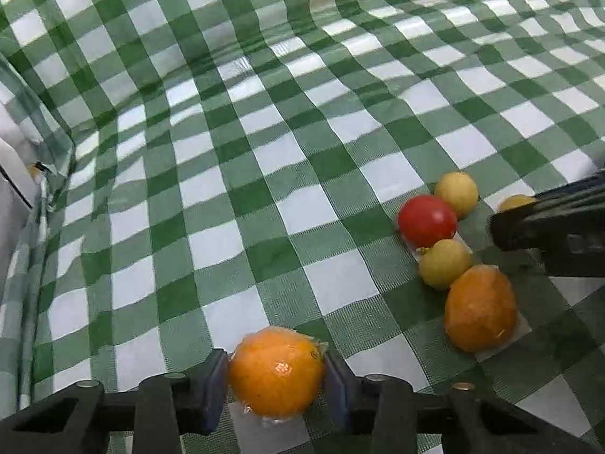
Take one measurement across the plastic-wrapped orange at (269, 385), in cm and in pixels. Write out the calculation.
Real size ≈ 3.7 cm
Endpoints: (259, 415), (290, 330)
Size in the image = √((290 − 259)² + (415 − 330)²) = 90 px
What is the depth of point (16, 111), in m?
0.326
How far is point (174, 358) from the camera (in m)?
0.214
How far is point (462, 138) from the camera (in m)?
0.254
